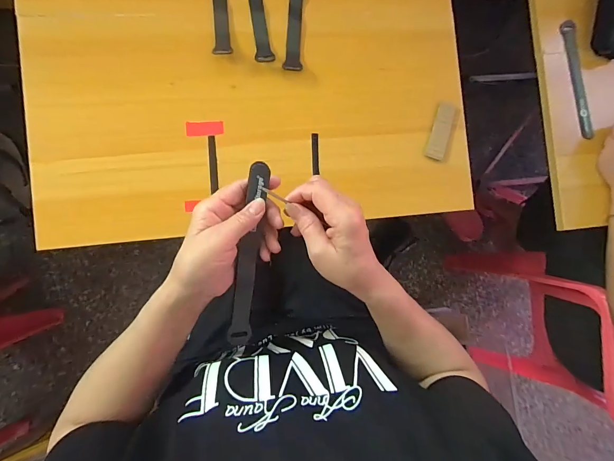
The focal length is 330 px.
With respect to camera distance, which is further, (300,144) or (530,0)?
(530,0)

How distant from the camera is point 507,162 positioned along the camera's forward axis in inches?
46.40

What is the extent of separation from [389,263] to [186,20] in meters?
0.833

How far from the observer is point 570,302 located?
679 mm

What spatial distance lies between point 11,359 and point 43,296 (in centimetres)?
19.8

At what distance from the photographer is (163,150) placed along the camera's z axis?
444 millimetres

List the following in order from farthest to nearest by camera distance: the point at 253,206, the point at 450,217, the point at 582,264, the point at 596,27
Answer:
the point at 450,217, the point at 582,264, the point at 596,27, the point at 253,206

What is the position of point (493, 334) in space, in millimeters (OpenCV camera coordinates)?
(640, 359, 1148)

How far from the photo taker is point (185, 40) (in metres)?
0.445

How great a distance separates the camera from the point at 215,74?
449 mm

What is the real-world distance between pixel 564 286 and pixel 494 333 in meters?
0.541

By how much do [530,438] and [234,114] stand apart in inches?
57.47

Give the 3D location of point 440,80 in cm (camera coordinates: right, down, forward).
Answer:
(19.6, -22.1, 49.1)

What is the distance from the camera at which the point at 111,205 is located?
0.433m

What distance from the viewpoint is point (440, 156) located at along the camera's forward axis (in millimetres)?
489

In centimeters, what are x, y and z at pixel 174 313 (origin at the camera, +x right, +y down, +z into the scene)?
(-12.7, 8.0, 32.1)

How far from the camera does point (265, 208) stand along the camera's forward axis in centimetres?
34.2

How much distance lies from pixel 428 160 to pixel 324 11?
260 millimetres

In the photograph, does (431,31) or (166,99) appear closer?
(166,99)

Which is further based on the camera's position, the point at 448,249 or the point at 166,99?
the point at 448,249

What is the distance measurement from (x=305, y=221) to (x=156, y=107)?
10.69 inches

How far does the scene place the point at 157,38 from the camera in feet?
1.441

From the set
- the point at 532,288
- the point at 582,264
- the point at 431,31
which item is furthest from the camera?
the point at 532,288
